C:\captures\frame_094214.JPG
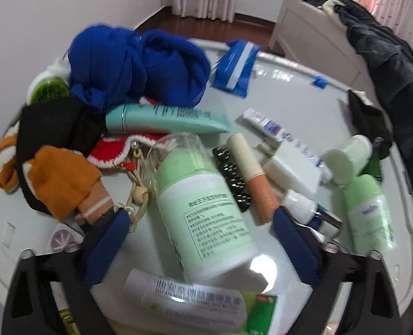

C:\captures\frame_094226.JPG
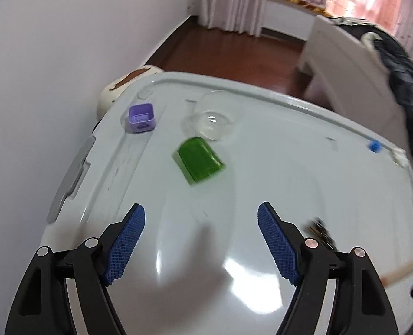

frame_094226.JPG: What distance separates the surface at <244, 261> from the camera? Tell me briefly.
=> It's 6.2 inches away.
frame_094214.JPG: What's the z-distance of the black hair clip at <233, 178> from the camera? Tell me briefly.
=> Maybe 6.0 inches.
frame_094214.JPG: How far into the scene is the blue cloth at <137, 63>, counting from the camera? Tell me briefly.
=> Roughly 5.4 inches from the viewpoint.
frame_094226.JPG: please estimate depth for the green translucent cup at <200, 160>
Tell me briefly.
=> It's 7.4 inches away.
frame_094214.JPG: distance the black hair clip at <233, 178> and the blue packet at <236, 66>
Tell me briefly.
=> About 5.8 inches, straight-line.
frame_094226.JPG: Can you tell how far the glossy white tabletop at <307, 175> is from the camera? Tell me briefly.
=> I'd say 8.4 inches.
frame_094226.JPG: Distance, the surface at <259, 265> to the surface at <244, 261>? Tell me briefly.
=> Close to 0.6 inches.
